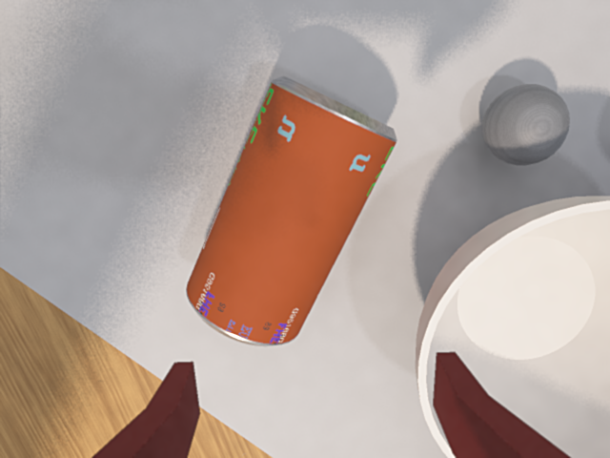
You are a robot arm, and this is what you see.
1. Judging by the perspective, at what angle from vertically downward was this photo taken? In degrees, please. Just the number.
16
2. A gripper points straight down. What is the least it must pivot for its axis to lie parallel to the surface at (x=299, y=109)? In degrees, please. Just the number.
63
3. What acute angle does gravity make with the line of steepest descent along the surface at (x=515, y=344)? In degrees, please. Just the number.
90
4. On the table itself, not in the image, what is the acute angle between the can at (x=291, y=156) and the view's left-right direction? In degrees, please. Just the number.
65
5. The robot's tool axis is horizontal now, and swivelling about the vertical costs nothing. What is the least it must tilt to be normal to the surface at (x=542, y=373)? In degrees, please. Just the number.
40
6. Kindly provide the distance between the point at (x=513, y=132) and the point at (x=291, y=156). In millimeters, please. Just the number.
107
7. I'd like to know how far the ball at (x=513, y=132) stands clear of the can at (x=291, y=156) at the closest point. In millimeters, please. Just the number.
46
